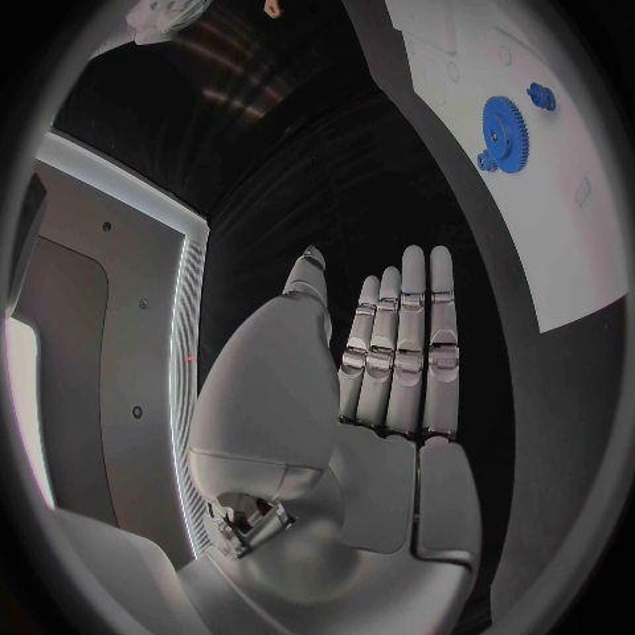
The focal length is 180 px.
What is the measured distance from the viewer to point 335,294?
597 millimetres

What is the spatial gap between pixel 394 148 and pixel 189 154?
1.27m

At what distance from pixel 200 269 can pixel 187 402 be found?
835mm

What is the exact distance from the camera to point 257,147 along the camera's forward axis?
95.0 centimetres

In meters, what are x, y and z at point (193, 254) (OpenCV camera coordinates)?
(-1.017, -0.415, 1.206)

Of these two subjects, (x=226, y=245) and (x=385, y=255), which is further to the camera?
(x=226, y=245)

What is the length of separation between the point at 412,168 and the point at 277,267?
63.4 cm

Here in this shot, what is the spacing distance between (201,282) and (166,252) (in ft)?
1.19

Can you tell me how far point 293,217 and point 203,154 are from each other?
2.828 feet

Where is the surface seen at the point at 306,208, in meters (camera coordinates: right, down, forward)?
(-0.054, -0.389, 0.727)

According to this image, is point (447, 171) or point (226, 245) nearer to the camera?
point (447, 171)

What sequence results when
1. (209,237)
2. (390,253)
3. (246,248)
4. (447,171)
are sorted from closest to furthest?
(447,171)
(390,253)
(246,248)
(209,237)

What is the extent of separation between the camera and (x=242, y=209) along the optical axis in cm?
104.2

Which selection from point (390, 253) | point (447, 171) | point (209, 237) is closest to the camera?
point (447, 171)

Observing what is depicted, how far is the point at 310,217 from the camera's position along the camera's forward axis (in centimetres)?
70.6

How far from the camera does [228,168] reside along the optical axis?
3.359ft

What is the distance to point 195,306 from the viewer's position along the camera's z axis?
1171 millimetres

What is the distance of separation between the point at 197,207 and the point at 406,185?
62.37 inches

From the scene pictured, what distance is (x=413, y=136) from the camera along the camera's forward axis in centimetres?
49.7

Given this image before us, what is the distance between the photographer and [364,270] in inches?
21.75

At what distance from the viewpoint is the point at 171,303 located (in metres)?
1.07

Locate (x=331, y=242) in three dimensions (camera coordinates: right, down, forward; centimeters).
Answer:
(4.7, -22.3, 63.3)
